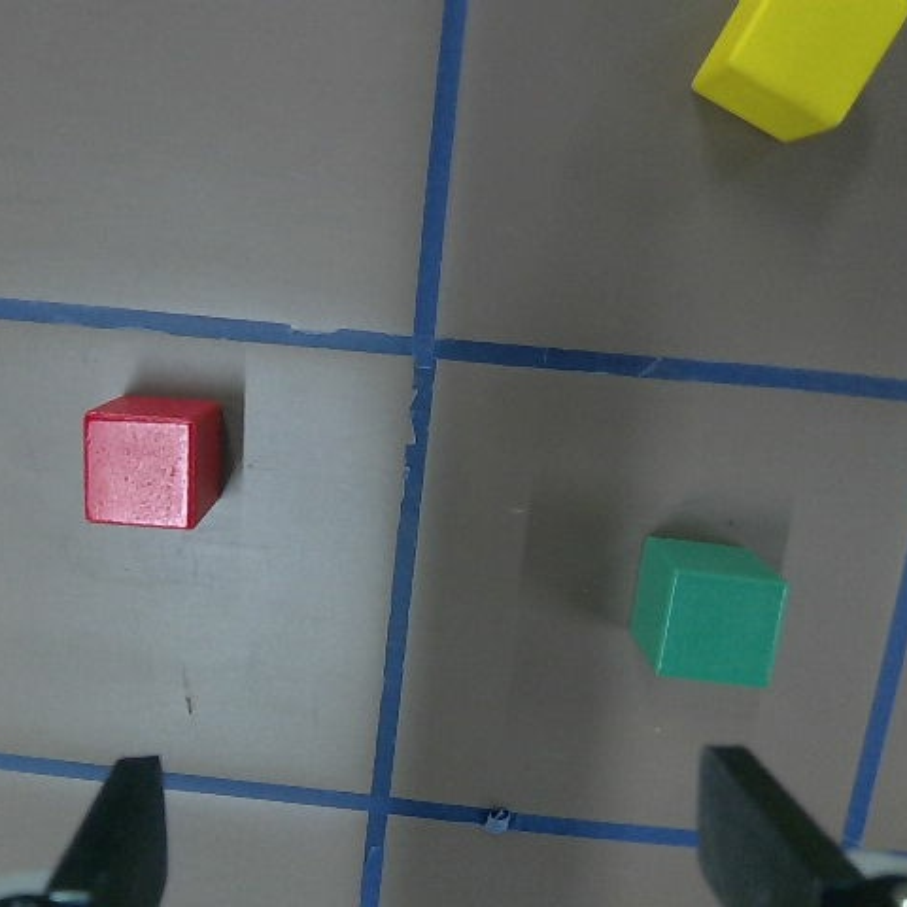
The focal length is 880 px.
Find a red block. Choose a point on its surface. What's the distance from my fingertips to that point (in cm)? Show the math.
Where the fingertips would meet: at (424, 771), depth ~ 16.0 cm
Red block: at (152, 448), depth ~ 36.5 cm
Forward = object depth - fingertip depth = 36.5 - 16.0 = 20.5 cm
Right of the fingertips ~ -9.8 cm
Down from the fingertips ~ -6.1 cm
Distance = sqrt(forward**2 + right**2 + down**2) = sqrt(20.5**2 + (-9.8)**2 + (-6.1)**2) = 23.5 cm
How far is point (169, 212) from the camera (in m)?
0.399
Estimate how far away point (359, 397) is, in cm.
41.1
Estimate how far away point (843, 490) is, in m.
0.406
